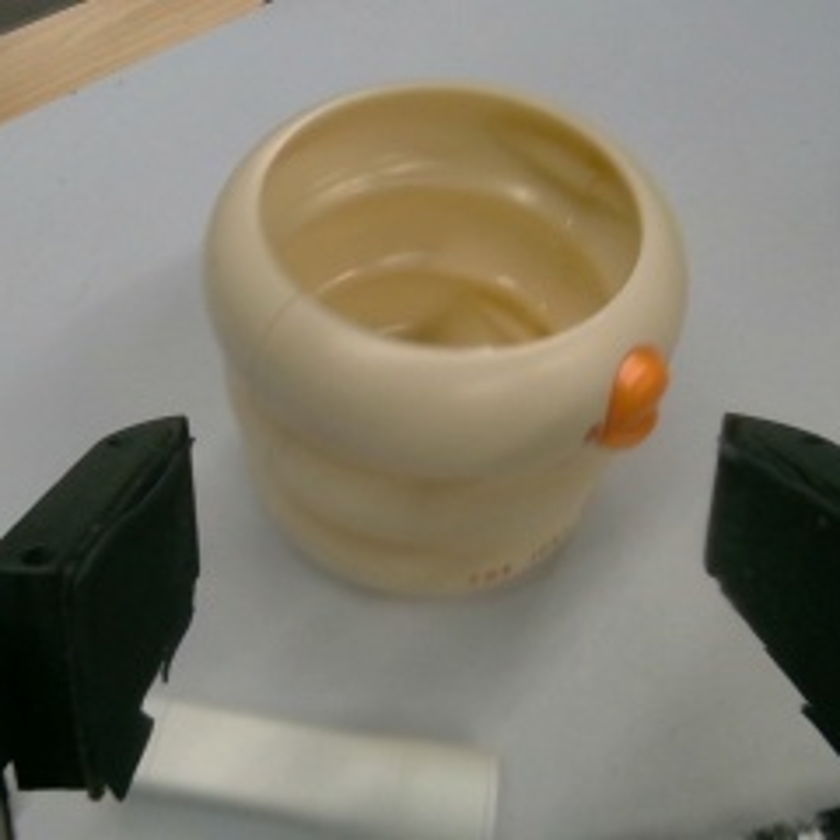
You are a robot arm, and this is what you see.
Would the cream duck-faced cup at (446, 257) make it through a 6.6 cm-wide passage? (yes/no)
no
